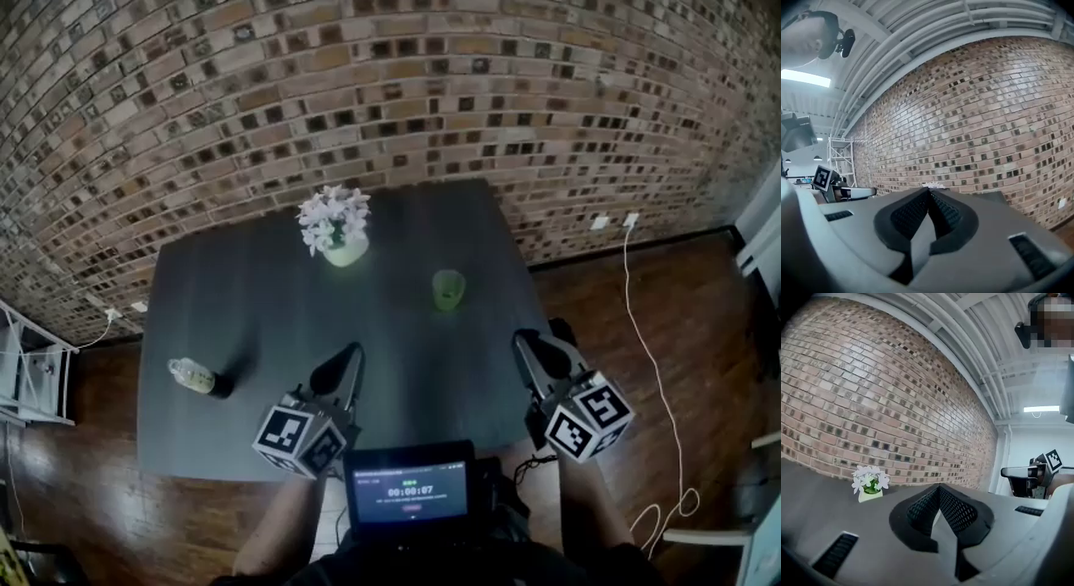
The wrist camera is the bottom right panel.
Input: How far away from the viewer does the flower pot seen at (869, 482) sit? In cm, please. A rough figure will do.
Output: 33
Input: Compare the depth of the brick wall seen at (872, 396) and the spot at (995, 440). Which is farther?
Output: spot at (995, 440)
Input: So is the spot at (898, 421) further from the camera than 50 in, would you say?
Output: no
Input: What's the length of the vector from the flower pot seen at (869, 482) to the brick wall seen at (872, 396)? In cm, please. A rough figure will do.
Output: 55
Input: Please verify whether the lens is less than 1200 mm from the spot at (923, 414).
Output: yes
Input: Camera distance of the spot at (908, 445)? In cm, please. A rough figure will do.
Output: 72
